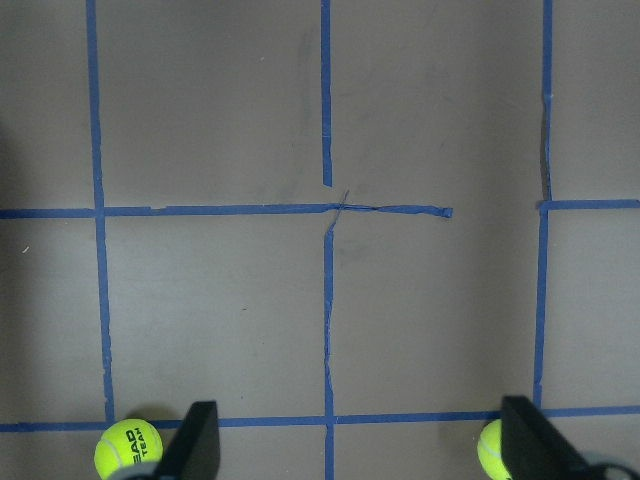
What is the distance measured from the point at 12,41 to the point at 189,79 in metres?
0.185

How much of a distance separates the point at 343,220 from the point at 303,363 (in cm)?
16.6

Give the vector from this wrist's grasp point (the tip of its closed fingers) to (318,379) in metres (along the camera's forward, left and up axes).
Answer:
(0.360, 0.015, -0.097)

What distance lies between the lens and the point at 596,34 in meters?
0.494

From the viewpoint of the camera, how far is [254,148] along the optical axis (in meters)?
0.495

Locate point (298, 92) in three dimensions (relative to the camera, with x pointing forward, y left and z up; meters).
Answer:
(0.491, 0.024, 0.158)

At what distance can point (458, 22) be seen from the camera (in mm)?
489

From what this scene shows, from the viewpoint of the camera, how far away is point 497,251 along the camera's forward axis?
0.514 metres

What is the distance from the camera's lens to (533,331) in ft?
1.719

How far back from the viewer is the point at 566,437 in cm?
53.7

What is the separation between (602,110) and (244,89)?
15.23 inches

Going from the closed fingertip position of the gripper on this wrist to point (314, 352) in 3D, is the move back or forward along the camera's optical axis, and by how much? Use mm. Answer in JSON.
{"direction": "forward", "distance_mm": 357}

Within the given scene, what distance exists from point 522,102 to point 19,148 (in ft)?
1.761

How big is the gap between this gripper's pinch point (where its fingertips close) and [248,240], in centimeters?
36.0

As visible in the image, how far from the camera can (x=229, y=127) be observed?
1.613ft

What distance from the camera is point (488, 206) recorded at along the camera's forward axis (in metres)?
0.509

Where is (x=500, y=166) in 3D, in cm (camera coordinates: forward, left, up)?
(50.5, -19.5, 8.2)

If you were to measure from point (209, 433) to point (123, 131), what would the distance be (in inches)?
16.97

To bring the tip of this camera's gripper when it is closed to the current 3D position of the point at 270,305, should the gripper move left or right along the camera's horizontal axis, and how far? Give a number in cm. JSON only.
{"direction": "left", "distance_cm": 6.8}

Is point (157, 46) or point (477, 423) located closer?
point (157, 46)

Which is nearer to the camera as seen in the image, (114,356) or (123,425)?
(123,425)

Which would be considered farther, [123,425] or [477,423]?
[477,423]

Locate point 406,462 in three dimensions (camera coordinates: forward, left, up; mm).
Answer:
(534, -98, -254)

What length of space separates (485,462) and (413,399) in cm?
9.7

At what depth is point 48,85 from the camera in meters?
0.482
